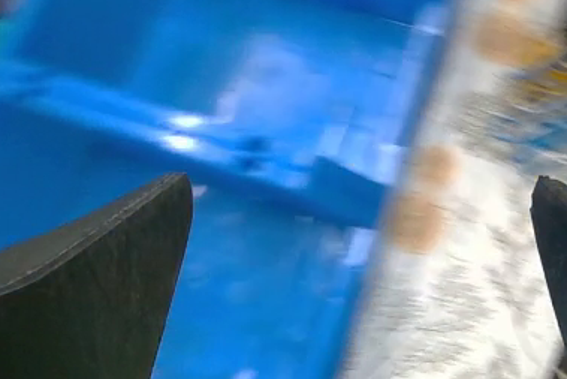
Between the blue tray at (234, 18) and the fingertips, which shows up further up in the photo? the blue tray at (234, 18)
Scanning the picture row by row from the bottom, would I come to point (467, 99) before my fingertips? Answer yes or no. no
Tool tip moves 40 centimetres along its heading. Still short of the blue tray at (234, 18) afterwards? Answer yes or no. no
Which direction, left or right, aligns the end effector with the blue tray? left
